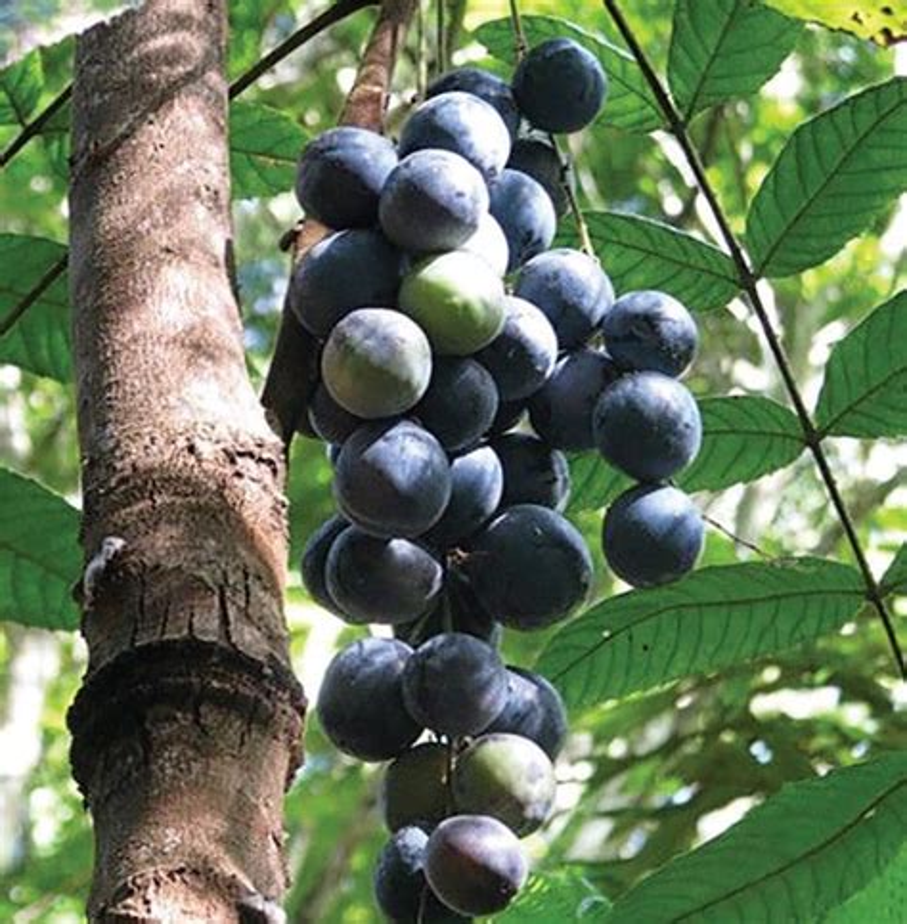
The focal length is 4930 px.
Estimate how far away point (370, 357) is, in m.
1.659
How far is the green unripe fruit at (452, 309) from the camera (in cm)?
168.3
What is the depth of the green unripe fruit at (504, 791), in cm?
167.1
